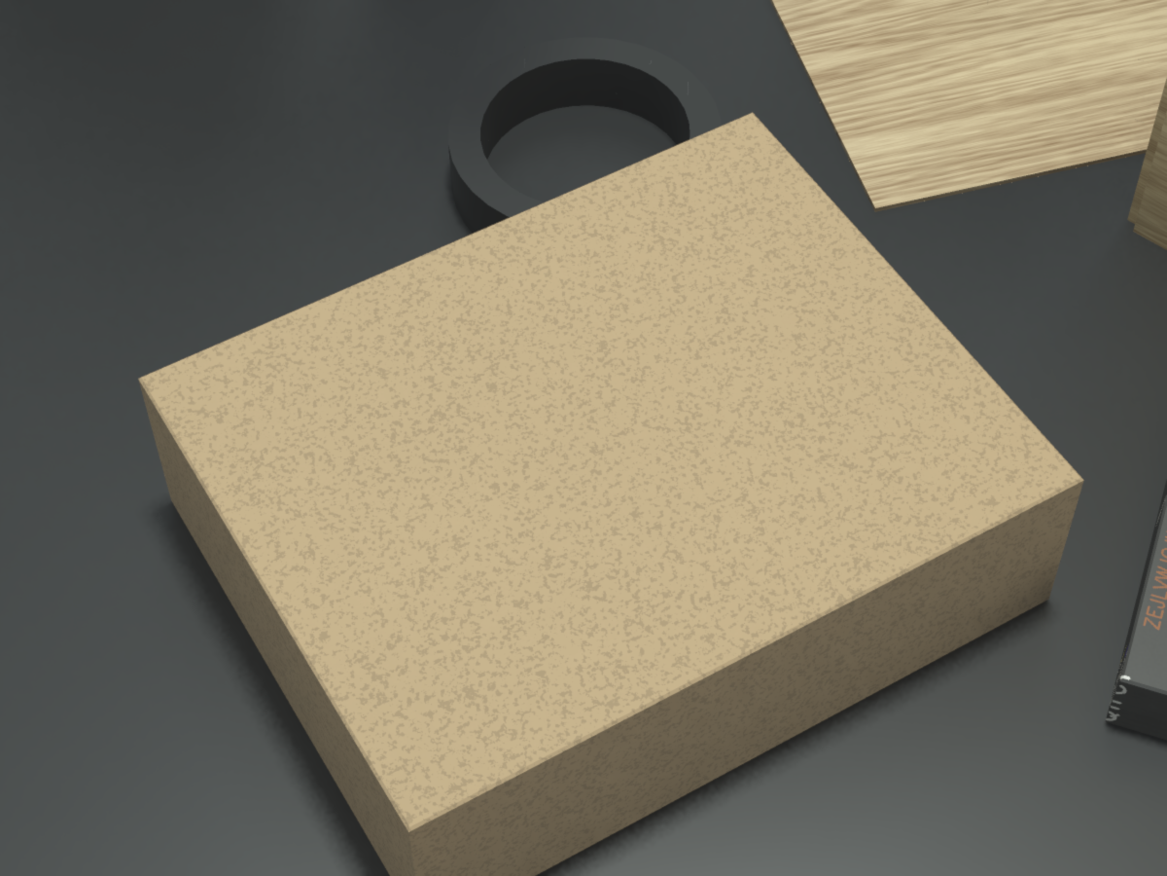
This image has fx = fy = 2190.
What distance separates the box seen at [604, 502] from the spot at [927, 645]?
approximately 11.3 cm
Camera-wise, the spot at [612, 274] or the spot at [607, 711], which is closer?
the spot at [607, 711]
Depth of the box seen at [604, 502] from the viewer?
approximately 64.3 cm
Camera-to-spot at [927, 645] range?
approximately 67.4 cm
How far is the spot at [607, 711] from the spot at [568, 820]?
approximately 4.4 cm
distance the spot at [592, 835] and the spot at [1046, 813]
approximately 13.6 cm
